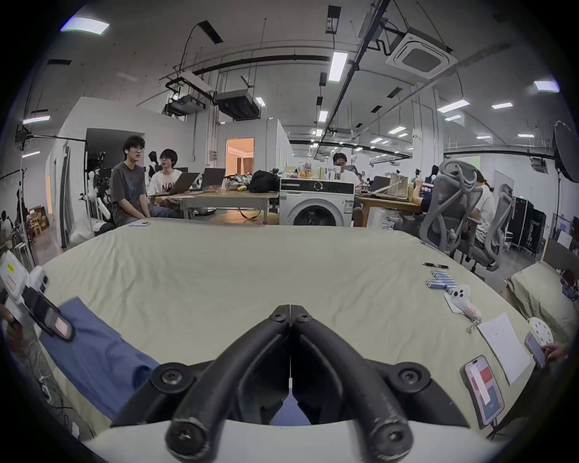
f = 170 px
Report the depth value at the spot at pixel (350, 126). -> 6.75 m
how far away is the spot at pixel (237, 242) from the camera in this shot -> 0.72 m
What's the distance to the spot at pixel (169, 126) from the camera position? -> 3.92 m
